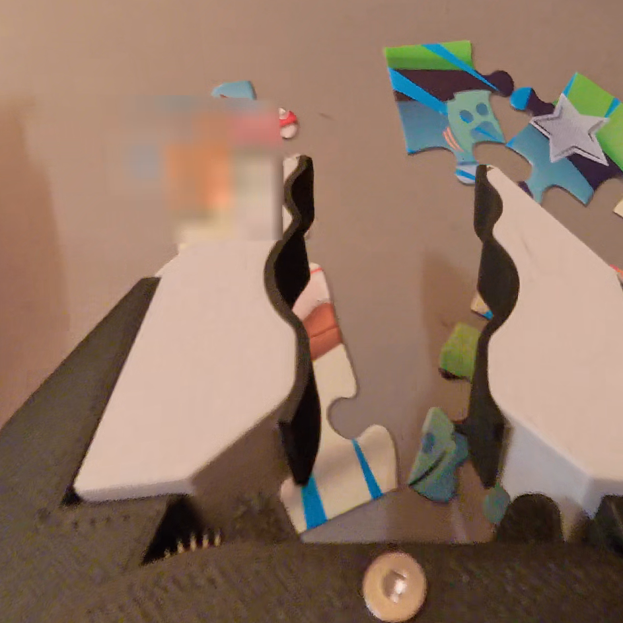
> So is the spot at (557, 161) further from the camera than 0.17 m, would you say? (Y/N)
Y
